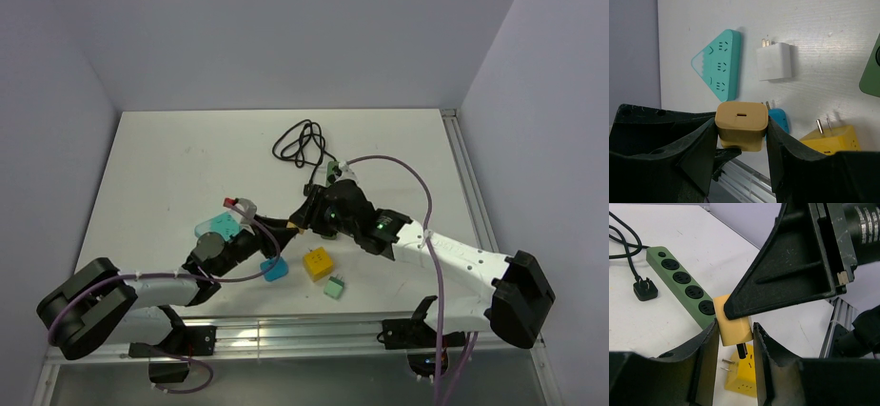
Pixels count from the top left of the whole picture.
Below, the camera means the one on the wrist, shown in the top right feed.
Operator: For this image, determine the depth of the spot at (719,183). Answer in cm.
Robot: About 45.9 centimetres
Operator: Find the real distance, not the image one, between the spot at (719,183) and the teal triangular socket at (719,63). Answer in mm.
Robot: About 326 millimetres
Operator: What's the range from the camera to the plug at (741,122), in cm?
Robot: About 13.0 centimetres
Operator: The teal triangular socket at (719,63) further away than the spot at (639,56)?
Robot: No
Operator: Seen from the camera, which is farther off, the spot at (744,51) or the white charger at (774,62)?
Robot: The spot at (744,51)
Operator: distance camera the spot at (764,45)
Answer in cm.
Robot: About 30.0 centimetres
